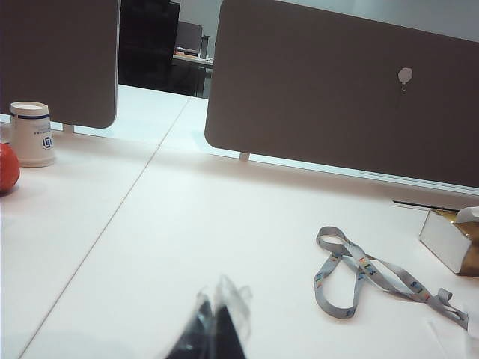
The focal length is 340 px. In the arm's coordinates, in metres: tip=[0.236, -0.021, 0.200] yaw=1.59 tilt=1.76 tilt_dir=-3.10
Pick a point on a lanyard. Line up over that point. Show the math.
Lanyard: pixel (358, 274)
Spot straight below the gripper: below the image
Gap right in the image ≈ 0.181 m
Gap up in the image ≈ 0.308 m
Image right, in the arm's axes = (cos(yaw), sin(yaw)) = (cos(1.59), sin(1.59)) = (-0.019, 1.000)
Image up, in the arm's axes = (-sin(yaw), cos(yaw)) = (-1.000, -0.019)
Move = gap right × image right + gap up × image up = 0.181 × (-0.019, 1.000) + 0.308 × (-1.000, -0.019) = (-0.311, 0.175) m
Target = tip + move = (0.236, -0.021) + (-0.311, 0.175) = (-0.075, 0.154) m
Distance to move = √((-0.311)² + 0.175²) = 0.357 m
Already lined up (within 0.02 m)? 0.357 ≥ 0.02, so no
